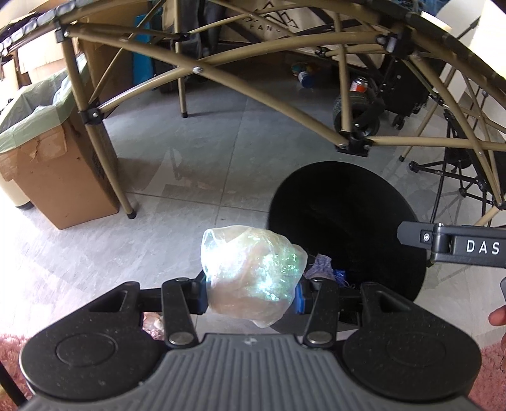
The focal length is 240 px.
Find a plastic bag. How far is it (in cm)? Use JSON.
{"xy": [253, 270], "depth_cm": 11.5}
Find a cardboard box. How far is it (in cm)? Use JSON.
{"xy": [57, 167], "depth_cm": 34.5}
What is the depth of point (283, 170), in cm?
66.3
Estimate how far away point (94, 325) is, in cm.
5.6
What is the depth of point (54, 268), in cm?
43.3
